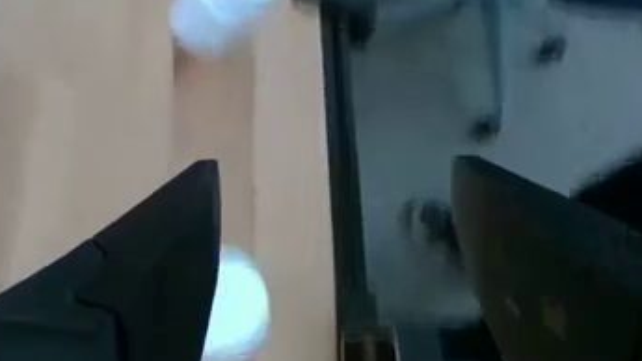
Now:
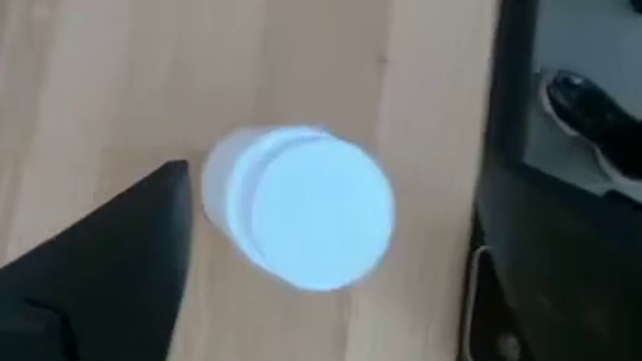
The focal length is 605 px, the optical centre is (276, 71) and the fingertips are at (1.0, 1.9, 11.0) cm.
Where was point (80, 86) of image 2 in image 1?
[35, 256]
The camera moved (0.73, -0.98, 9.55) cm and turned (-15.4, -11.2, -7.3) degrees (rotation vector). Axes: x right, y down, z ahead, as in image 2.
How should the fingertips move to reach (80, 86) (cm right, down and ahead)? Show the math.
Match in image 1: (35, 256)
Lens distortion: small
Corrected for the turn = (35, 256) rotated by (15.4, 11.2, 7.3) degrees = (161, 61)
Disparity in x = 161 - 80 = 81 px
Pixels from centre = 161 - 276 = -115 px
Depth = (focal length * move right - pixels from centre * move ahead) / disparity = (605 * 0.73 - (-115) * 9.55) / 81 = (441.65 - (-1098.25)) / 81 = 1539.9 / 81 = 19.0 cm
Right of the camera = (x - centre x) * depth / focal length = (80 - 276) * 19.0 / 605 = -6.2 cm
Down from the camera = (y - centre y) * depth / focal length = (86 - 71) * 19.0 / 605 = 0.5 cm
From the fingertips = (right, down, depth) - fingertips = (-6.2, 0.5, 19.0) - (1.0, 1.9, 11.0) = (-7.2, -1.4, 8.0) cm
Is that point where the fingertips would close? no
